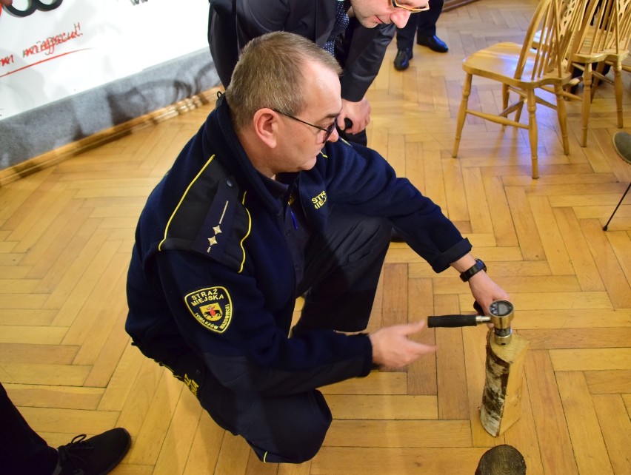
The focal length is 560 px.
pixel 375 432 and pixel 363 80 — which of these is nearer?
pixel 375 432

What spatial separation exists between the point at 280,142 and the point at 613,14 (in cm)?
209

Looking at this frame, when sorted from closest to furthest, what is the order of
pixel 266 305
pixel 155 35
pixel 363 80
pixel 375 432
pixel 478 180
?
pixel 266 305, pixel 375 432, pixel 363 80, pixel 478 180, pixel 155 35

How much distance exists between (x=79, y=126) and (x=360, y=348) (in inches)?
104

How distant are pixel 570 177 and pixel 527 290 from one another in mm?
837

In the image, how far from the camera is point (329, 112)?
128 centimetres

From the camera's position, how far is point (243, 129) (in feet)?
4.26

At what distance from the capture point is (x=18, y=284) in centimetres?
247

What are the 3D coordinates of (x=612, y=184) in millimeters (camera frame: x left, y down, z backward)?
(-1386, -247, -2609)

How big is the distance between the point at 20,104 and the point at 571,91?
3189mm

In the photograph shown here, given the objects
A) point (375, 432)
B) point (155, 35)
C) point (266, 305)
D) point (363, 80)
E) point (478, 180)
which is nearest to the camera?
point (266, 305)

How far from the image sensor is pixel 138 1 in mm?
3268

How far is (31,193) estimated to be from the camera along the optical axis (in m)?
3.07

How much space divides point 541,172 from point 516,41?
1.76 m

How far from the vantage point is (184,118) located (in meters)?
3.61

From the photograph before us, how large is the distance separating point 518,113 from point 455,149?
426mm

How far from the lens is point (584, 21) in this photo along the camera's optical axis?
8.54ft

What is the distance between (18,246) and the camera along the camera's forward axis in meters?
2.70

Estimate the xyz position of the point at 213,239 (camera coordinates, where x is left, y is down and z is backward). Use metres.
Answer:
(0.23, 0.00, -1.25)

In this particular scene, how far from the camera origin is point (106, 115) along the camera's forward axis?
11.2 feet

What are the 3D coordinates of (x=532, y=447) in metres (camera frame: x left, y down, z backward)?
(-0.64, 0.62, -1.65)

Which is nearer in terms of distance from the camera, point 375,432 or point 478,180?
point 375,432

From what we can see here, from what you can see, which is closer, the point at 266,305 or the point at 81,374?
the point at 266,305
